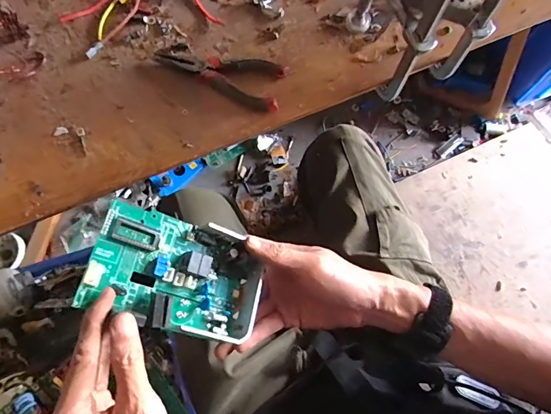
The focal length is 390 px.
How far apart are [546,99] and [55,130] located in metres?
1.392

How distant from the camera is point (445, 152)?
3.941 ft

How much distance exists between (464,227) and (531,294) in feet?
0.776

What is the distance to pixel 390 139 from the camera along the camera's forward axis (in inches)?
48.71

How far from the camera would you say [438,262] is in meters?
1.091

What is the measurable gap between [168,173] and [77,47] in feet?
2.254

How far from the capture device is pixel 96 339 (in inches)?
10.47

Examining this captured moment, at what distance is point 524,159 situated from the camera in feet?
3.854

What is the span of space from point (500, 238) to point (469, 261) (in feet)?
0.388

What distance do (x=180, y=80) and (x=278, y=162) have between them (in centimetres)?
76.6

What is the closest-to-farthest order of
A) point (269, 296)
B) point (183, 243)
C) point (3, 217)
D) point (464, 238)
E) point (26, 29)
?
point (183, 243)
point (269, 296)
point (3, 217)
point (26, 29)
point (464, 238)

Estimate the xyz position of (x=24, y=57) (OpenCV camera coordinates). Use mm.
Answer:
(-301, -179, 467)

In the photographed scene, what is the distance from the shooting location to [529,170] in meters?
1.162

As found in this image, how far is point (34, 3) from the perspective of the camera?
0.491m

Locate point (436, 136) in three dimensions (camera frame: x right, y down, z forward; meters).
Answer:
(0.505, -0.221, 1.222)

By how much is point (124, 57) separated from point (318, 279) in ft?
1.151

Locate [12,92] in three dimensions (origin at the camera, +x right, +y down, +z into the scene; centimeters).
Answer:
(-30.8, -13.4, 45.6)

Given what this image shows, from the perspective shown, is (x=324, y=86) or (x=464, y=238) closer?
(x=324, y=86)

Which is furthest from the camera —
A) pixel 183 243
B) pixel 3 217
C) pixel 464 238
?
pixel 464 238

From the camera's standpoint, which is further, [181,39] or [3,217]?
[181,39]

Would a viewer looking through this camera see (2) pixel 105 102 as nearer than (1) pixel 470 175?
Yes

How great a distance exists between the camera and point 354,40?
46.9cm

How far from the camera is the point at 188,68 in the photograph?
45.0cm
